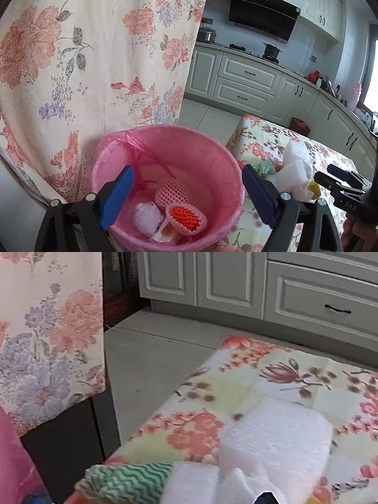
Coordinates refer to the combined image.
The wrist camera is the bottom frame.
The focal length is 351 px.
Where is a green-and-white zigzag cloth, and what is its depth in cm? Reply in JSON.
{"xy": [130, 486], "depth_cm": 24.7}
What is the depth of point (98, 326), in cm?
67.5
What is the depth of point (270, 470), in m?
0.19
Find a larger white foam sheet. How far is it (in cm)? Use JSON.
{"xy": [282, 440], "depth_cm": 20.7}
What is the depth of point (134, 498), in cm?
24.8
